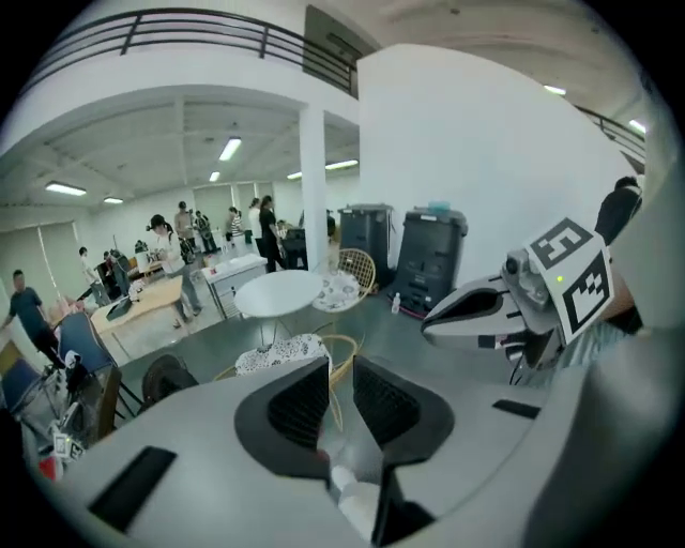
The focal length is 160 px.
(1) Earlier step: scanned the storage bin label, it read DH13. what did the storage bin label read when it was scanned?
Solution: DH13
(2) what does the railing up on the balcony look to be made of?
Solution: metal, by the look of it
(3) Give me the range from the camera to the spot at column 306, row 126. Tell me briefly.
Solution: Measured from the camera, the spot at column 306, row 126 is 1.53m away.
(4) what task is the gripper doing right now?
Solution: not clear, jaws look open and empty
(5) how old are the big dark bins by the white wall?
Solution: can't tell from the photo
